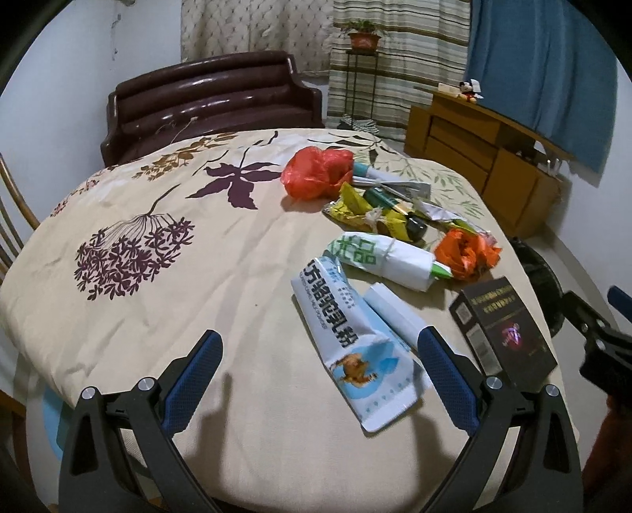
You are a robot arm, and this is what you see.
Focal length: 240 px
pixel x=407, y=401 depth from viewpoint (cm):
10.3
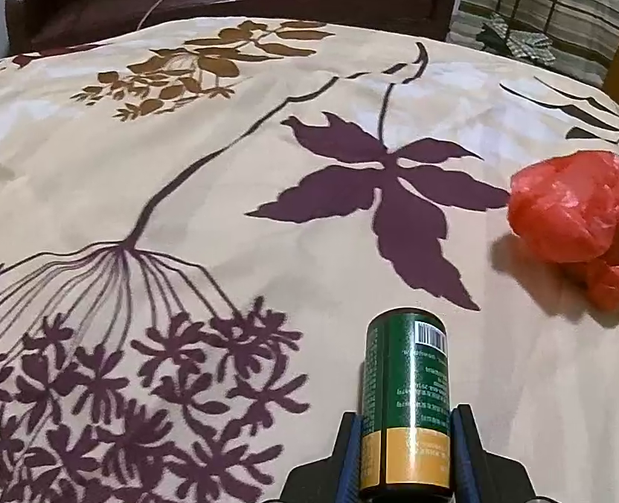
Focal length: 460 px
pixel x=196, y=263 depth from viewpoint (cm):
17.0
